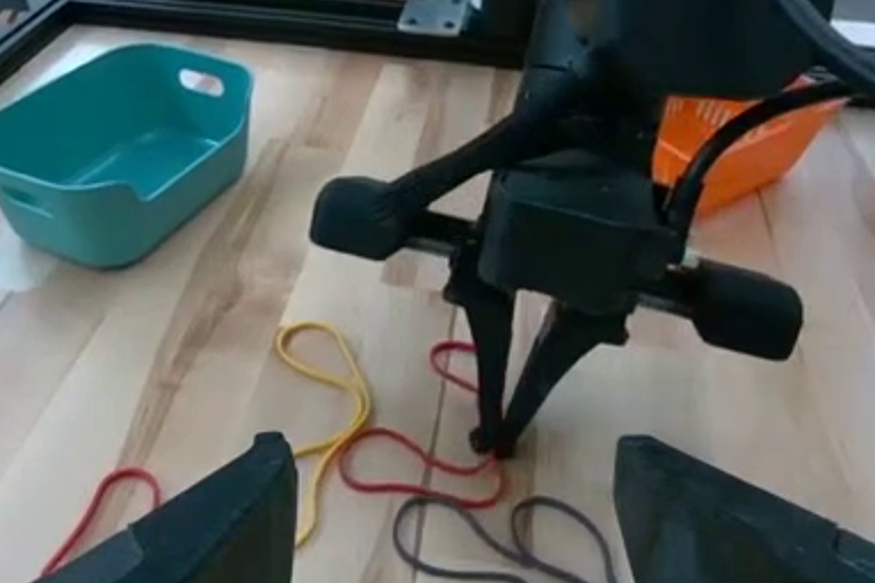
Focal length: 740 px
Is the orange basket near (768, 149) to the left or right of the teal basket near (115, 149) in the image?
right
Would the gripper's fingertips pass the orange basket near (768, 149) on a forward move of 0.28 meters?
no
